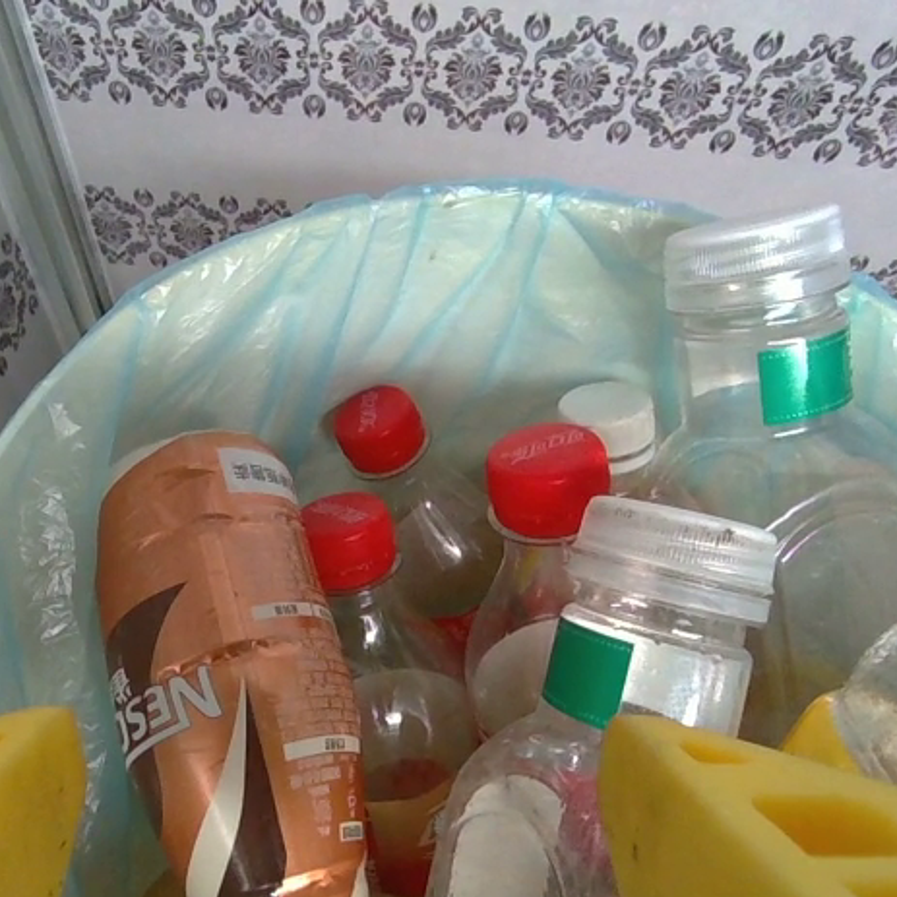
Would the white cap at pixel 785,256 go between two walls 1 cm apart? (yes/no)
No
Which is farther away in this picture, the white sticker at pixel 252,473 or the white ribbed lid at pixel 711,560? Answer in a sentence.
In this photo, of the white sticker at pixel 252,473 and the white ribbed lid at pixel 711,560, the more distant one is the white sticker.
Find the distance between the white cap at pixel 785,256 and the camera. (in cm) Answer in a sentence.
Measured from the camera, the white cap at pixel 785,256 is 17.6 cm away.
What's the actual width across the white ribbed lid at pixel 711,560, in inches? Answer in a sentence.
The width across the white ribbed lid at pixel 711,560 works out to 0.7 in.
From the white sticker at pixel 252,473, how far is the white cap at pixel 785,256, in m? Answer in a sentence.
As the crow flies, the white sticker at pixel 252,473 to the white cap at pixel 785,256 is 0.137 m.
